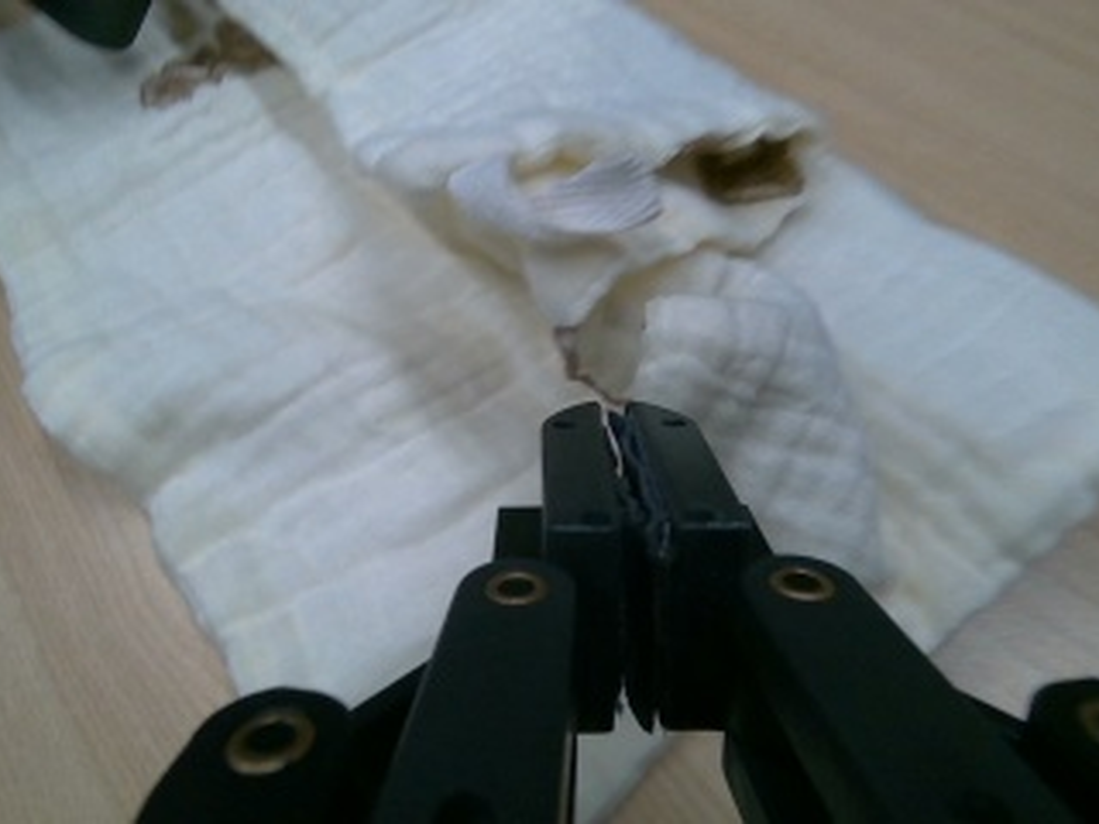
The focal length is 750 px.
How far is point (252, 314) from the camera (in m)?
0.166
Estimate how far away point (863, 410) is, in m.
0.140
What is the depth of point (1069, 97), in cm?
17.3
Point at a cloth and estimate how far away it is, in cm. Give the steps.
Pixel: (321, 259)
Edges: (25, 377), (1050, 278)
Size in pixels = √((1050 − 25)² + (377 − 278)²) = 1030 px
Actual size ≈ 21.9 cm
Distance from the camera = focal length × actual size / size in pixels = 750 × 21.9 / 1030 = 15.9 cm
